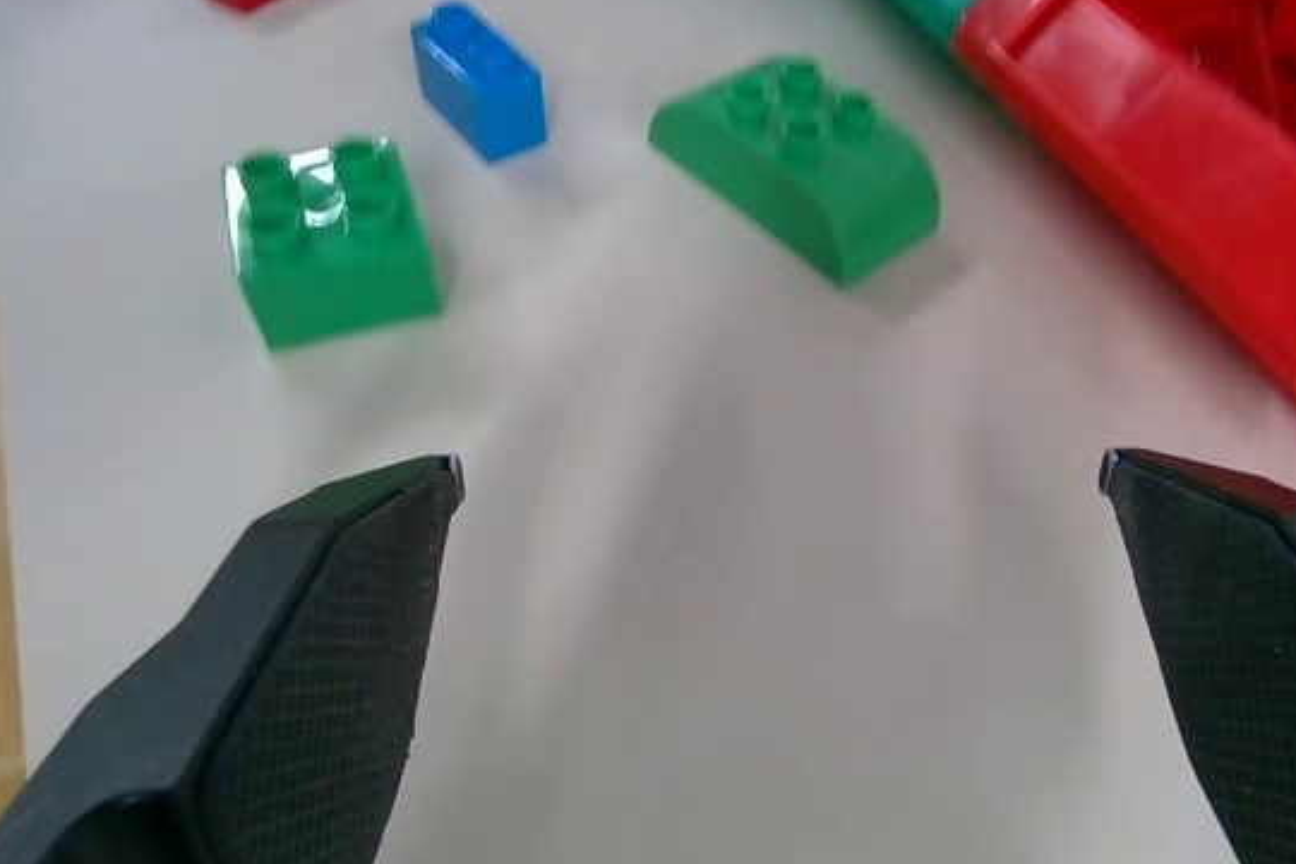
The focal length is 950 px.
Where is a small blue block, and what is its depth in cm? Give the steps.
Location: (481, 80)
Edges: (419, 22), (540, 143)
Span in pixels = sqrt((540 - 419)^2 + (143 - 22)^2) = 171 px
Real span ≈ 3.8 cm
Distance = focal length * real span / span in pixels = 950 * 3.8 / 171 = 21.1 cm
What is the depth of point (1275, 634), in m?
0.073
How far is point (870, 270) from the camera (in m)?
0.214
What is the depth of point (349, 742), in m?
0.072
